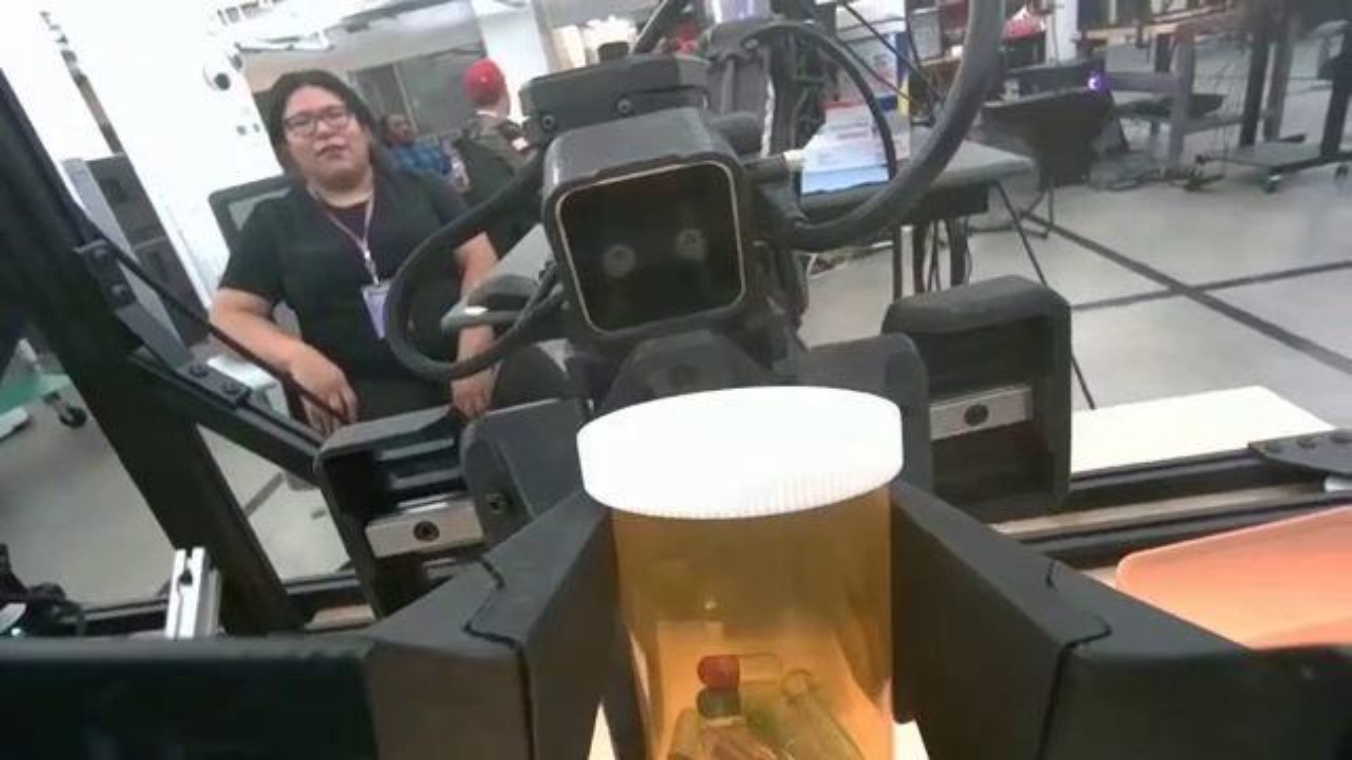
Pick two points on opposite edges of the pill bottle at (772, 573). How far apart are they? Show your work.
Physical size ~ 3.5 cm
Edge pixels: (617, 573), (890, 573)
Apparent size = 890 - 617 = 273 px
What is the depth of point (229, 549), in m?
0.432
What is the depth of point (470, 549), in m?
0.178
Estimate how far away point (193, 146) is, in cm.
328.1
